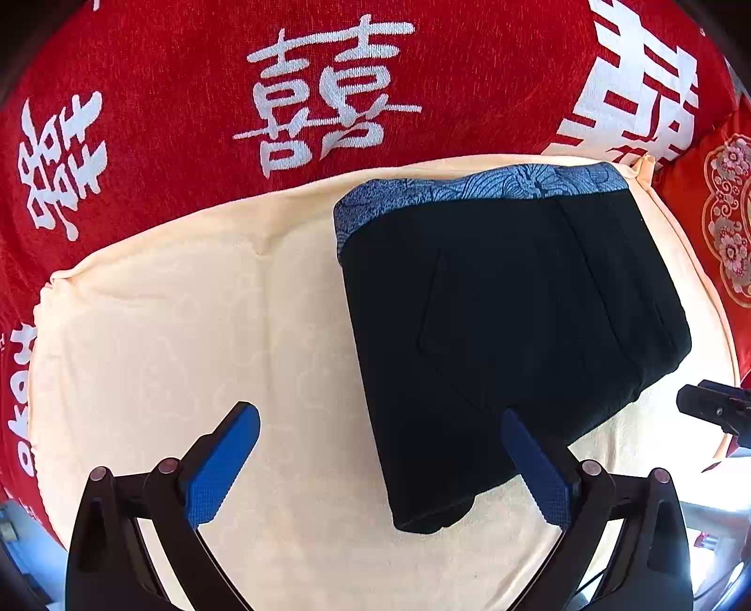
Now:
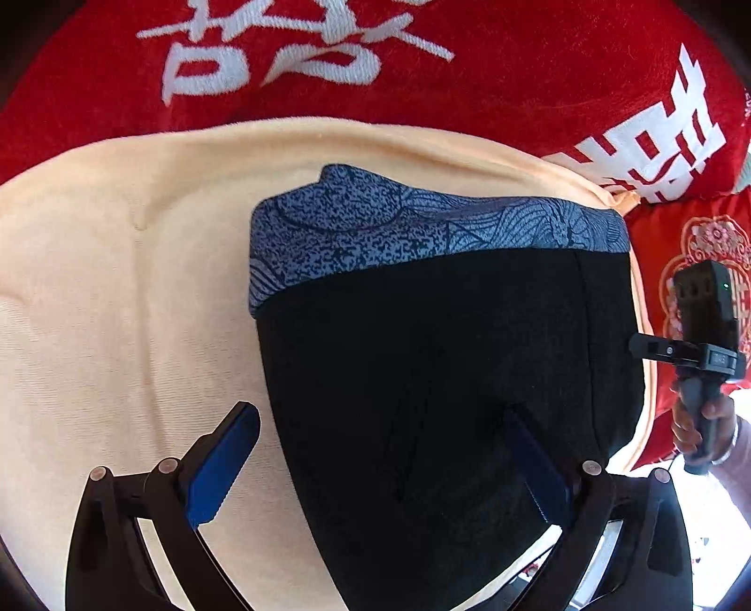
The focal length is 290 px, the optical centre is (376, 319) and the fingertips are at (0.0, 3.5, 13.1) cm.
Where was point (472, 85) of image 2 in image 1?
[442, 121]
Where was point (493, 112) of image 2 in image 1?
[472, 132]
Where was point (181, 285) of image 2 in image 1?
[291, 283]
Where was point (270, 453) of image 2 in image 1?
[352, 382]
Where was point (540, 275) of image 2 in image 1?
[523, 222]
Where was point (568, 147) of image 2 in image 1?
[553, 136]
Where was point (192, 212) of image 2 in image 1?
[295, 241]
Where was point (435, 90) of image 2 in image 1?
[422, 133]
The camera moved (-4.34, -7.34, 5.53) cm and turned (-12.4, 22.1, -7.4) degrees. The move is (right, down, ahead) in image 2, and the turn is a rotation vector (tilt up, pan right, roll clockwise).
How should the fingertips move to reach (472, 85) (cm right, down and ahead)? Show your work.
In image 1: (442, 121)
Lens distortion: significant, but it mostly cancels in the depth
Without the rotation = (442, 121) rotated by (12.4, -22.1, 7.4) degrees = (364, 26)
Disparity in x = 364 − 472 = -108 px
Pixels from centre = 364 − 376 = -12 px
Depth = (focal length × move right − pixels from centre × move ahead) ÷ disparity = (290 × (-4.34) − (-12) × 5.53) ÷ (-108) = (-1258.6 − (-66.36)) ÷ (-108) = -1192.24 ÷ (-108) = 11.0 cm
Right of the camera ≈ 5.2 cm
Down from the camera ≈ -12.4 cm
From the fingertips = (right, down, depth) − fingertips = (5.2, -12.4, 11.0) − (0.0, 3.5, 13.1) = (5.2, -15.9, -2.1) cm
If I closed now, would that point be between the fingertips? no
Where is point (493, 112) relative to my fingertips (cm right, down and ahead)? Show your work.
In image 1: (472, 132)
Lens distortion: significant, but it mostly cancels in the depth
Without the rotation = (472, 132) rotated by (12.4, -22.1, 7.4) degrees = (393, 55)
Disparity in x = 393 − 493 = -100 px
Pixels from centre = 393 − 376 = 17 px
Depth = (focal length × move right − pixels from centre × move ahead) ÷ disparity = (290 × (-4.34) − 17 × 5.53) ÷ (-100) = (-1258.6 − 94.01) ÷ (-100) = -1352.61 ÷ (-100) = 13.5 cm
Right of the camera ≈ 7.3 cm
Down from the camera ≈ -12.9 cm
From the fingertips = (right, down, depth) − fingertips = (7.3, -12.9, 13.5) − (0.0, 3.5, 13.1) = (7.3, -16.4, 0.4) cm
If I closed now, would that point be between the fingertips? no
